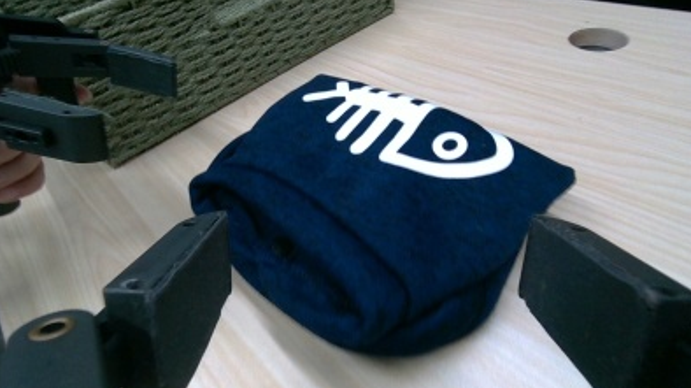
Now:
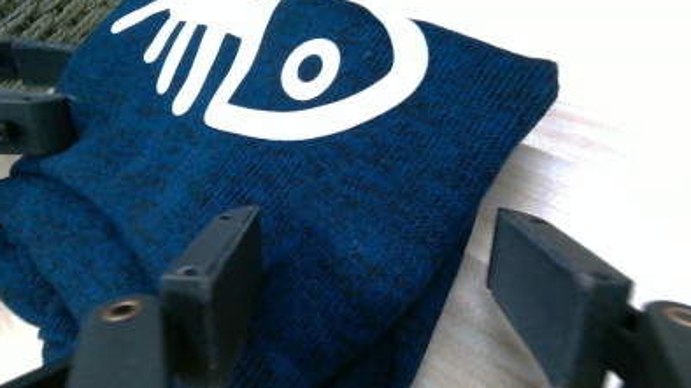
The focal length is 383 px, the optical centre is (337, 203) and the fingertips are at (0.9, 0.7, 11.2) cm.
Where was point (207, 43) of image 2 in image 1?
[379, 120]
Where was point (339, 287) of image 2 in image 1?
[470, 245]
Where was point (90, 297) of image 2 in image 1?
[317, 235]
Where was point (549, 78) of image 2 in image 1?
[571, 173]
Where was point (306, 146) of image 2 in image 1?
[445, 180]
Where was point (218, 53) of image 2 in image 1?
[387, 127]
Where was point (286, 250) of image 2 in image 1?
[435, 226]
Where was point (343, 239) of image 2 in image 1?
[469, 225]
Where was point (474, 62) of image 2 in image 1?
[536, 160]
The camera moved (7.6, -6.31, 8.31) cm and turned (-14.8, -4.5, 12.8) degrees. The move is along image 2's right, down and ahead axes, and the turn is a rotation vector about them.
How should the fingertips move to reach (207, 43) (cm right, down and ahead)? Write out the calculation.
In image 1: (379, 120)
Lens distortion: small
Corrected for the turn = (379, 120) rotated by (14.8, 4.5, -12.8) degrees = (382, -5)
Disparity in x = 382 − 207 = 175 px
Pixels from centre = 382 − 337 = 45 px
Depth = (focal length × move right − pixels from centre × move ahead) ÷ disparity = (383 × 7.6 − 45 × 8.31) ÷ 175 = (2910.8 − 373.95) ÷ 175 = 2536.85 ÷ 175 = 14.5 cm
Right of the camera = (x − centre x) × depth ÷ focal length = (207 − 337) × 14.5 ÷ 383 = -4.9 cm
Down from the camera = (y − centre y) × depth ÷ focal length = (43 − 203) × 14.5 ÷ 383 = -6.1 cm
Offset = (right, down, depth) − fingertips = (-4.9, -6.1, 14.5) − (0.9, 0.7, 11.2) = (-5.8, -6.8, 3.3) cm
Between the fingers? no
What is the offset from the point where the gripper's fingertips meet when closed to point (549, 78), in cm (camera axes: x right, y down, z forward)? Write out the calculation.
In image 1: (571, 173)
Lens distortion: small
Corrected for the turn = (571, 173) rotated by (14.8, 4.5, -12.8) degrees = (609, 2)
Disparity in y = 2 − 78 = -76 px
Pixels from centre = 2 − 203 = -201 px
Depth = (focal length × move down − pixels from centre × move ahead) ÷ disparity = (383 × (-6.31) − (-201) × 8.31) ÷ (-76) = (-2416.73 − (-1670.31)) ÷ (-76) = -746.42 ÷ (-76) = 9.8 cm
Right of the camera = (x − centre x) × depth ÷ focal length = (549 − 337) × 9.8 ÷ 383 = 5.4 cm
Down from the camera = (y − centre y) × depth ÷ focal length = (78 − 203) × 9.8 ÷ 383 = -3.2 cm
Offset = (right, down, depth) − fingertips = (5.4, -3.2, 9.8) − (0.9, 0.7, 11.2) = (4.5, -3.9, -1.4) cm
Between the fingers? no
